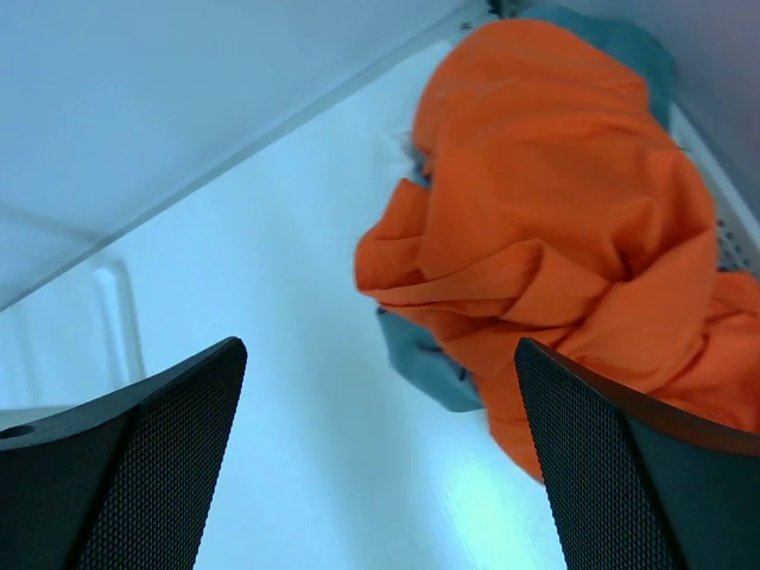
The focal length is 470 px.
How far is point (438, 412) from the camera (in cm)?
44.7
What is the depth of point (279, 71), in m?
0.508
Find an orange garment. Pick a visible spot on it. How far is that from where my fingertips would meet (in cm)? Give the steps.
Where the fingertips would meet: at (381, 340), depth ≈ 14.9 cm
Orange garment: at (561, 230), depth ≈ 25.7 cm
Ahead = object depth − fingertip depth = 25.7 − 14.9 = 10.8 cm
Right of the fingertips ≈ 9.9 cm
Down from the fingertips ≈ -4.9 cm
Total distance = √(ahead² + right² + down²) = √(10.8² + 9.9² + (-4.9)²) = 15.4 cm
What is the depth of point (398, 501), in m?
0.442
